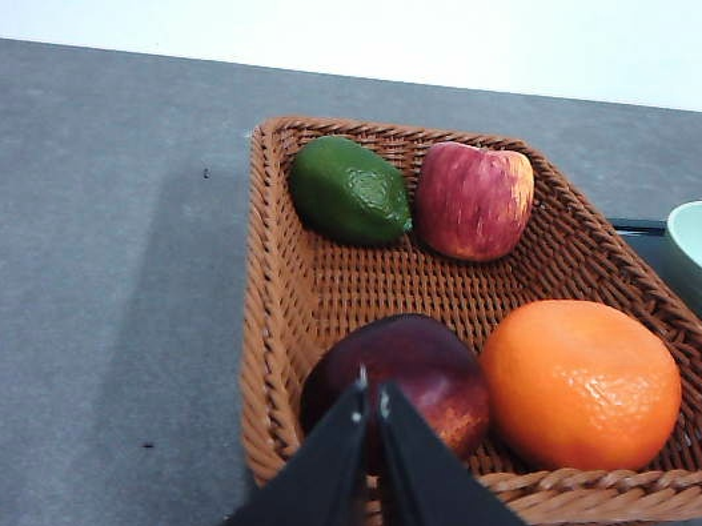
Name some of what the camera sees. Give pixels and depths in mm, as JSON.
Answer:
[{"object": "basket", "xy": [275, 336], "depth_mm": 216}]

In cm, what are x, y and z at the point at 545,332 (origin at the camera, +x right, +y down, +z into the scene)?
(7.6, 2.7, 23.4)

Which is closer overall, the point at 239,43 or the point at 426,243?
the point at 426,243

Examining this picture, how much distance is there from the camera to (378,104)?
0.649m

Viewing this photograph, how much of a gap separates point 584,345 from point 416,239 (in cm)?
17.4

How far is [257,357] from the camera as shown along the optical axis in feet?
0.678

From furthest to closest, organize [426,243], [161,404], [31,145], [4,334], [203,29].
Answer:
[203,29] → [31,145] → [426,243] → [4,334] → [161,404]

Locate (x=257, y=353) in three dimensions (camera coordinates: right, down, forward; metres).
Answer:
(-0.032, 0.031, 0.208)

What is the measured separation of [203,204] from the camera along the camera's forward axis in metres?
0.418

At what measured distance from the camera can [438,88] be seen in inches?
28.78

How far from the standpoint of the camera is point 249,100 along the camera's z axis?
0.600 metres

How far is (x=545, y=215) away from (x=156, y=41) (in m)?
0.496

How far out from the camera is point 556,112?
710mm

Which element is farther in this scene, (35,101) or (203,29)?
(203,29)

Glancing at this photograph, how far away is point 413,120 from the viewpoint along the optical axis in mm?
621

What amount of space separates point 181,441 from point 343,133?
0.228 metres

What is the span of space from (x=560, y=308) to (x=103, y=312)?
222 mm

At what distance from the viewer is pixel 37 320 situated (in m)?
0.304
